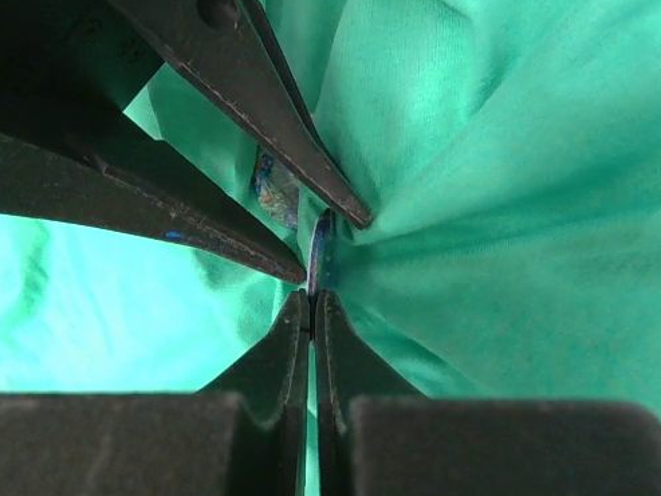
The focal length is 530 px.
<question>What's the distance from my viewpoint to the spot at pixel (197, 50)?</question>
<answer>10 cm</answer>
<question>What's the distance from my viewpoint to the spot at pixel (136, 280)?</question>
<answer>24 cm</answer>
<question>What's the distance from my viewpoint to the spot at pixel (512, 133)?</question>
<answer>15 cm</answer>
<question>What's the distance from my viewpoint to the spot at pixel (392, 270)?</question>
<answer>18 cm</answer>
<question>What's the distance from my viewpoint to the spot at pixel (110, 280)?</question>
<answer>25 cm</answer>
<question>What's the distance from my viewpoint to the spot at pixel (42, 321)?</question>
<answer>28 cm</answer>
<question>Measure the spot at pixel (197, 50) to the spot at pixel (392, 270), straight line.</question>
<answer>10 cm</answer>
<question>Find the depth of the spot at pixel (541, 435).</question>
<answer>3 cm</answer>
